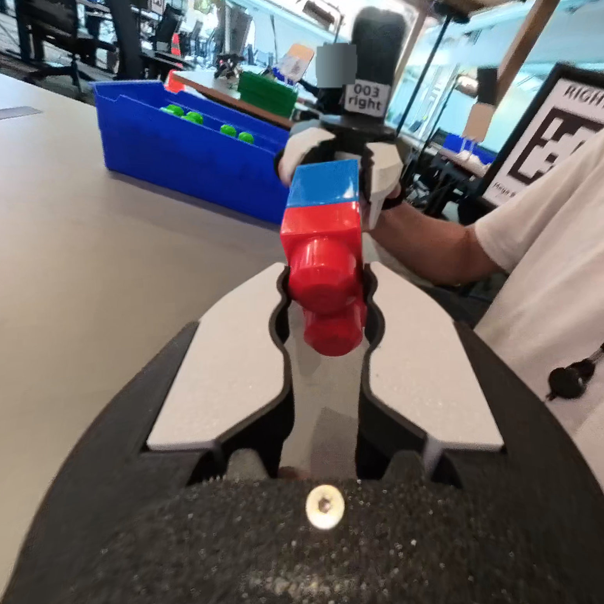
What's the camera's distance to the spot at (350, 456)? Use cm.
Approximately 22.3 centimetres
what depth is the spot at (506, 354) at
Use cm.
Approximately 37.6 centimetres
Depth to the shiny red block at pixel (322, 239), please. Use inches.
Approximately 4.6 inches
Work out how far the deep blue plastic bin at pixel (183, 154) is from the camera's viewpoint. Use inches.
Approximately 16.8 inches
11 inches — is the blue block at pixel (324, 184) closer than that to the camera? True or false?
True
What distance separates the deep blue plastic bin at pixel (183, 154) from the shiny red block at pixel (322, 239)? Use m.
Approximately 0.393 metres
